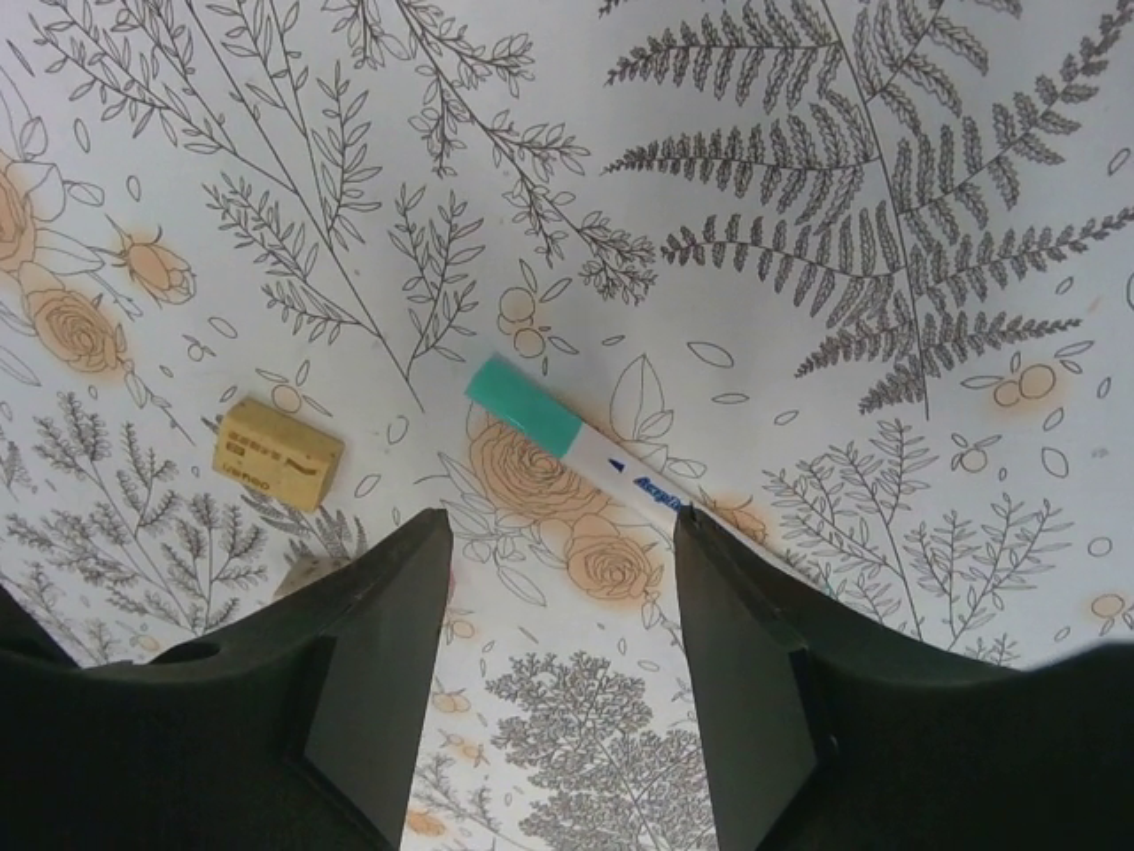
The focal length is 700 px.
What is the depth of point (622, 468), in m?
0.19
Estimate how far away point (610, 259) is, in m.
0.16
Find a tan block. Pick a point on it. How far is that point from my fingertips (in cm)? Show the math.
Where the fingertips would meet: at (561, 523), depth: about 14.9 cm
Tan block: at (273, 452), depth: about 19.6 cm
Forward = object depth - fingertip depth = 19.6 - 14.9 = 4.7 cm
Right of the fingertips: about -8.2 cm
Down from the fingertips: about -1.4 cm
Straight-line distance = sqrt(forward^2 + right^2 + down^2) = sqrt(4.7^2 + (-8.2)^2 + (-1.4)^2) = 9.6 cm
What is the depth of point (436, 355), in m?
0.19
